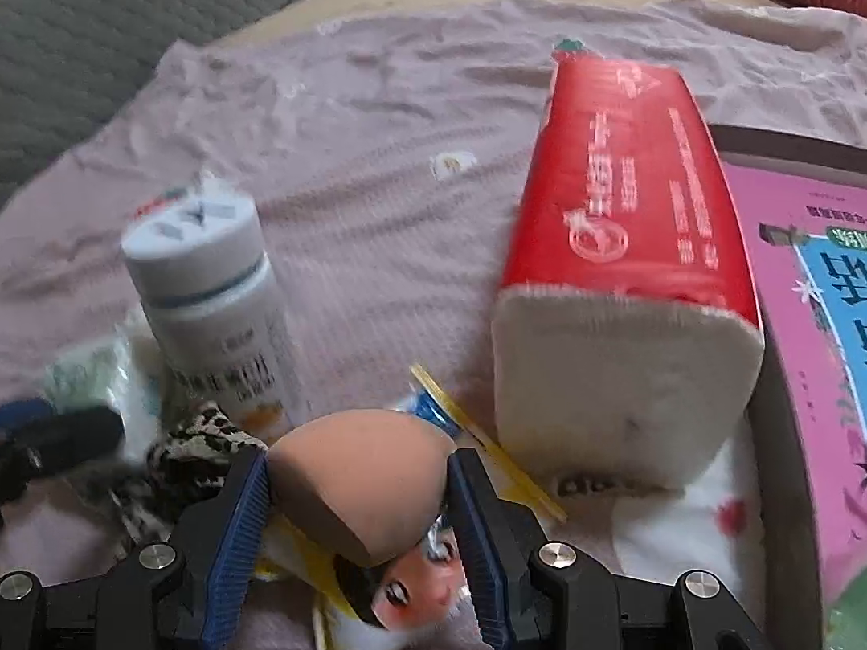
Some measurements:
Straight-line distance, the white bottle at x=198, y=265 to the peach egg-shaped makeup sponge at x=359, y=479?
8.4 cm
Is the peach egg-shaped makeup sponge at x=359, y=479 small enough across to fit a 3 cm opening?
nope
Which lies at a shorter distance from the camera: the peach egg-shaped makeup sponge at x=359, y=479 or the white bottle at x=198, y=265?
the peach egg-shaped makeup sponge
